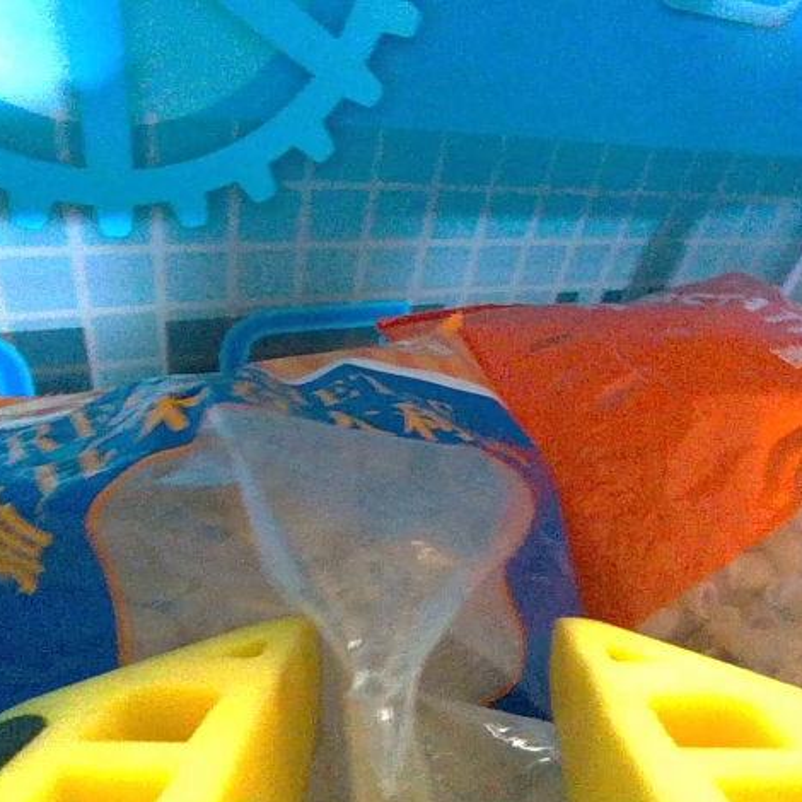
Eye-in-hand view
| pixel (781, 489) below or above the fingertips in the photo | above |
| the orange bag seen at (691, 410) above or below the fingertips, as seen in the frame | above |
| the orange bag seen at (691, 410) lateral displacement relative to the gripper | right 3 in |
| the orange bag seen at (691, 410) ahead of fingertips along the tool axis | 4 in |
